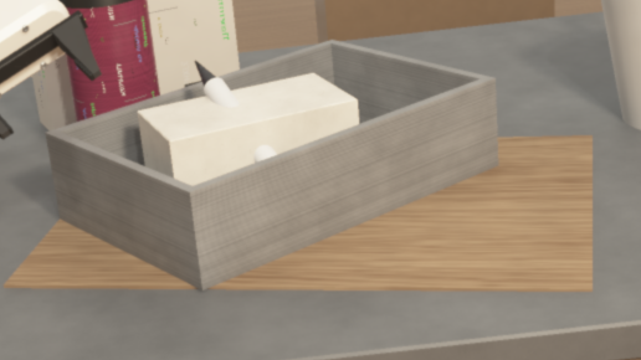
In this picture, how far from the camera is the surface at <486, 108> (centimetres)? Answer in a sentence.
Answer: It's about 110.9 cm away.
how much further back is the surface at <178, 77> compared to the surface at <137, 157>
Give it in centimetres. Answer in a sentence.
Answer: The surface at <178, 77> is 21.1 cm farther back.
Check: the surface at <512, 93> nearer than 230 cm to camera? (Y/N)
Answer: Y
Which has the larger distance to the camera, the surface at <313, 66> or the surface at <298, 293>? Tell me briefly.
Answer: Looks like the surface at <313, 66>.
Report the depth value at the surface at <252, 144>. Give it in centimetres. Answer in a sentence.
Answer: The camera is 103.4 cm from the surface at <252, 144>.
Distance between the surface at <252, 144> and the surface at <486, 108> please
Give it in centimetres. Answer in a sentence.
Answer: The distance is about 20.0 cm.
